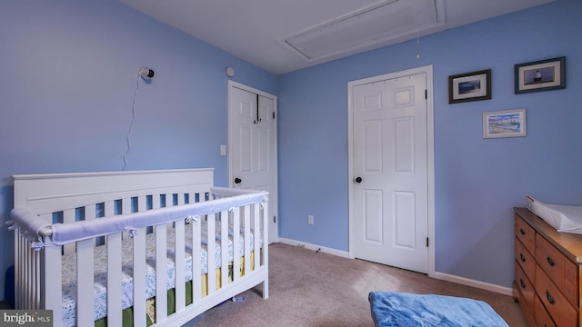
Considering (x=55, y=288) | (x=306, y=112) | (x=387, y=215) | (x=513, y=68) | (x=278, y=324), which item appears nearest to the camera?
(x=55, y=288)

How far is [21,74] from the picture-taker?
4.72ft

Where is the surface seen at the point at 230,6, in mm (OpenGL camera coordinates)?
(-476, 1236, -1897)

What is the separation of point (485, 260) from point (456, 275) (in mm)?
281

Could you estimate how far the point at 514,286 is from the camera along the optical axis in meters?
1.93

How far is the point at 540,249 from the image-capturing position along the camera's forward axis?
54.7 inches

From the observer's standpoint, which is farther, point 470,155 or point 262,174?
point 262,174

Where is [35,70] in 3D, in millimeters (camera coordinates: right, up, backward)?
(-1578, 575, -1485)

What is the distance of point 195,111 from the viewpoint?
2357mm

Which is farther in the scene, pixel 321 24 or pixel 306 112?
pixel 306 112

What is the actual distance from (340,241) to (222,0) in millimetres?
2626

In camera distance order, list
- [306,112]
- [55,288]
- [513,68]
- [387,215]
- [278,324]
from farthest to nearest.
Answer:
[306,112] > [387,215] > [513,68] > [278,324] > [55,288]

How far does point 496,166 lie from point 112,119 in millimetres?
3093

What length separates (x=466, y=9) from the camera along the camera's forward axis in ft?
6.33

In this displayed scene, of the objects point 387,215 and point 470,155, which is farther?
point 387,215

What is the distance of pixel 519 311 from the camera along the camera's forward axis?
1.75 m

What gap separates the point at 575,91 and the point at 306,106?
2328 millimetres

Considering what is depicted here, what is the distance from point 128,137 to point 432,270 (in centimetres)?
292

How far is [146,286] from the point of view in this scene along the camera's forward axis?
1231 millimetres

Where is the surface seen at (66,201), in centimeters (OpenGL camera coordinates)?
(-140, -24, -150)

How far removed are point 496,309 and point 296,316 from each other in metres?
1.49

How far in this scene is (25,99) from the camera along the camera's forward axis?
4.75ft

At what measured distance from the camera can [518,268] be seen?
1830 millimetres
